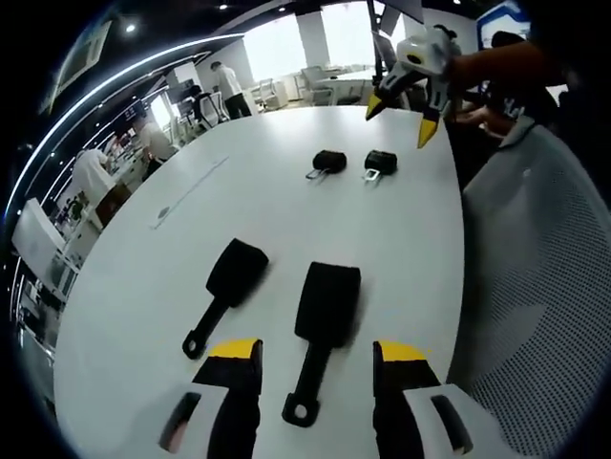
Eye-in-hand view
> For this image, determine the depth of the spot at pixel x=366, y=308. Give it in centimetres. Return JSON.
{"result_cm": 19}
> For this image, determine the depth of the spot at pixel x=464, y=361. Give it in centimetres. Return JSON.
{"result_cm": 14}
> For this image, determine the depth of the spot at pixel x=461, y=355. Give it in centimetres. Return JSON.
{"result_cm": 14}
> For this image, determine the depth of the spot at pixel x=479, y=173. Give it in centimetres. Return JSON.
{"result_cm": 22}
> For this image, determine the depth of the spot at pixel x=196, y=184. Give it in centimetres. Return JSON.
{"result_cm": 42}
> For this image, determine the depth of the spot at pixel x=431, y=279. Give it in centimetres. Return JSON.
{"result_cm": 19}
